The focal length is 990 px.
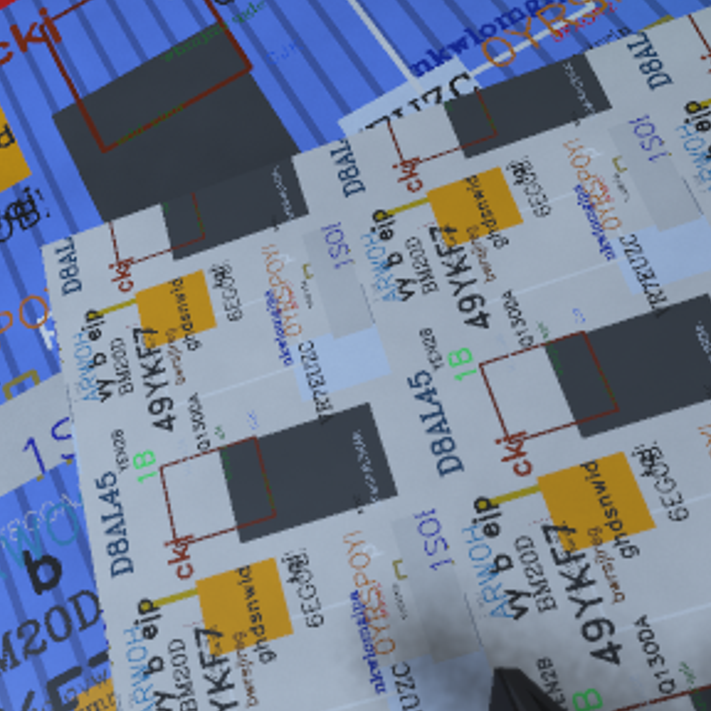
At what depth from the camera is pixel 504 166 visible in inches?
11.87

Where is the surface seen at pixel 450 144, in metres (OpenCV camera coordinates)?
(0.028, -0.064, 0.308)

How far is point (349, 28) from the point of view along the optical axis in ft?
1.095

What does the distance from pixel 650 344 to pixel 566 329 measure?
0.071 ft

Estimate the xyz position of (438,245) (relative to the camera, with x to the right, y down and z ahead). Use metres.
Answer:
(0.024, -0.032, 0.294)

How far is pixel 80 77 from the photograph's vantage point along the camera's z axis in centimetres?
34.5

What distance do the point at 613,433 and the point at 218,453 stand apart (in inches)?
4.16

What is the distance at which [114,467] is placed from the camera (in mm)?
280

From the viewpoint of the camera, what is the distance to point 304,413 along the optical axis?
278 mm

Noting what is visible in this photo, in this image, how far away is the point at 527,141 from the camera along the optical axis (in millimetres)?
304

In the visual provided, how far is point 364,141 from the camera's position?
314mm

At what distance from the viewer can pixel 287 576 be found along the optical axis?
0.260m

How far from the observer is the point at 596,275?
28.2cm

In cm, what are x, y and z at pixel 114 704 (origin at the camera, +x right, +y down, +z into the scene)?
(-6.3, 9.2, 25.2)
